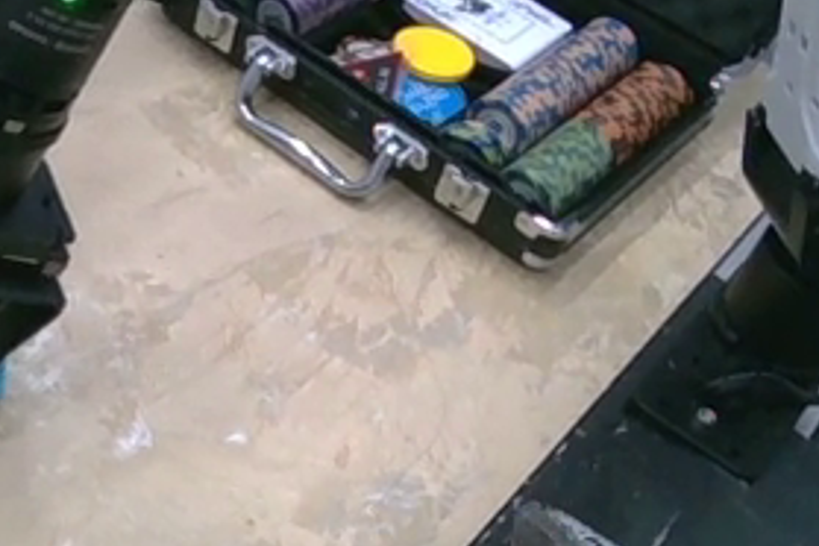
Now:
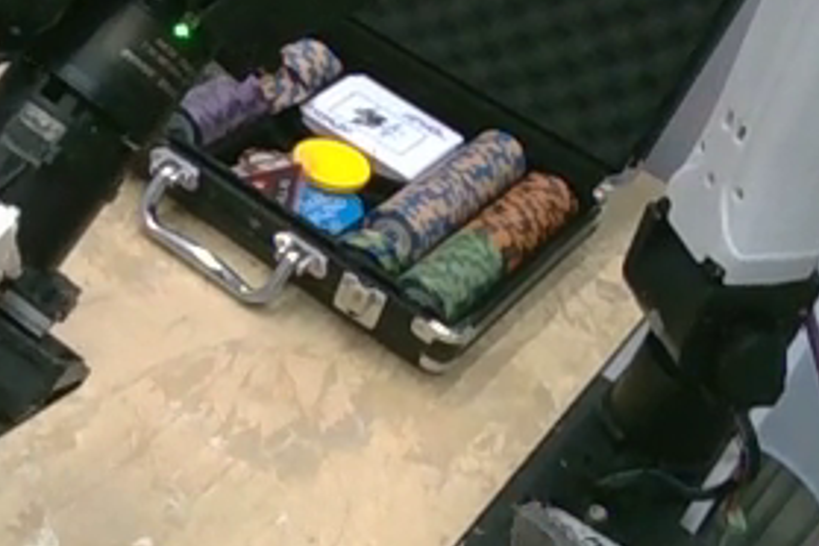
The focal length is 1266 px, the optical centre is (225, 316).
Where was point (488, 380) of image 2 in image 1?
[594, 277]
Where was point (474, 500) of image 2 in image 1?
[576, 400]
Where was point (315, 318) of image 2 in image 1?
[415, 212]
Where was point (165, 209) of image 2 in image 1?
[261, 100]
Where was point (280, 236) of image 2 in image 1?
[379, 127]
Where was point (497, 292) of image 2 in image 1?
[606, 186]
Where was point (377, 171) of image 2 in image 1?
[480, 60]
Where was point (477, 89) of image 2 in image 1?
out of view
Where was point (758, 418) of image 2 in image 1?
out of view
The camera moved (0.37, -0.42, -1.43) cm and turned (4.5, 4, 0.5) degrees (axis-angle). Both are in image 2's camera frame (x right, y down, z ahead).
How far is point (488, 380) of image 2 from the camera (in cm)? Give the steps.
Same point in image 1: (594, 277)
Lens distortion: small
Without the rotation = (594, 277) rotated by (-4.5, -4, -0.5) degrees = (500, 374)
Disparity in x = 500 - 488 = 12 px
Pixels from centre = 500 - 225 = 275 px
Depth = (focal length * move right - pixels from centre * move ahead) / disparity = (1266 * 0.37 - 275 * (-1.43)) / 12 = (468.42 - (-393.25)) / 12 = 861.67 / 12 = 71.8 cm
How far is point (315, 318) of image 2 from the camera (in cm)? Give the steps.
Same point in image 1: (415, 212)
Lens distortion: small
Without the rotation = (415, 212) rotated by (-4.5, -4, -0.5) degrees = (324, 311)
Disparity in x = 324 - 315 = 9 px, too small to triangulate
Depth ~ 72.4 cm
